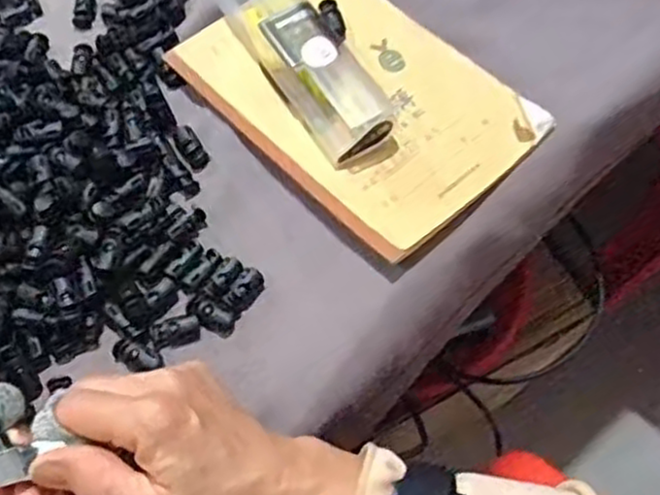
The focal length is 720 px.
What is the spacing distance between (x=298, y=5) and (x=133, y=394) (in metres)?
0.269

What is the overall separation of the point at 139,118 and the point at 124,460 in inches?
8.69

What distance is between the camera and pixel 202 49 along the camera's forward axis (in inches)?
18.81

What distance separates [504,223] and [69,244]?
257 millimetres

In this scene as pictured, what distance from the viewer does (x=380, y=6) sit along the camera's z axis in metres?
0.499

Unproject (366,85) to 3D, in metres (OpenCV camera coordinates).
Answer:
(0.021, -0.097, 0.444)

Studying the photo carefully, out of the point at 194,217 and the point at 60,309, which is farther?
the point at 194,217

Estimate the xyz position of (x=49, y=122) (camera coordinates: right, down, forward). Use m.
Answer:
(-0.169, -0.075, 0.423)

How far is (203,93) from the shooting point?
466 millimetres

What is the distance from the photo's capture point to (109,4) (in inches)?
19.73

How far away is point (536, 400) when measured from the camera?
1.036 metres

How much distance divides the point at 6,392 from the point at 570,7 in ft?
1.434

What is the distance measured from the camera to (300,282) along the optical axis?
42.4cm

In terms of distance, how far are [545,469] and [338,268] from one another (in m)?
0.159

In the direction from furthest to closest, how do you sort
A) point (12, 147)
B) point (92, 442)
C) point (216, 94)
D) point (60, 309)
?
point (216, 94) → point (12, 147) → point (60, 309) → point (92, 442)

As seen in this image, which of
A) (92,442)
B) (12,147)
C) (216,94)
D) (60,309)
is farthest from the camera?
(216,94)

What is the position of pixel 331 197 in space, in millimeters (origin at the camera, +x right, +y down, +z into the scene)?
(0, -29, 432)

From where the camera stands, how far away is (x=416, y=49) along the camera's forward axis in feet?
1.587

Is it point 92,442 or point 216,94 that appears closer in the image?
point 92,442

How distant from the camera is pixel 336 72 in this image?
0.443m

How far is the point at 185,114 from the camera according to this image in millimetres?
460

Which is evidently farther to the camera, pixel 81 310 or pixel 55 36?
pixel 55 36

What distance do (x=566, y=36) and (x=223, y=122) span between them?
0.240 metres
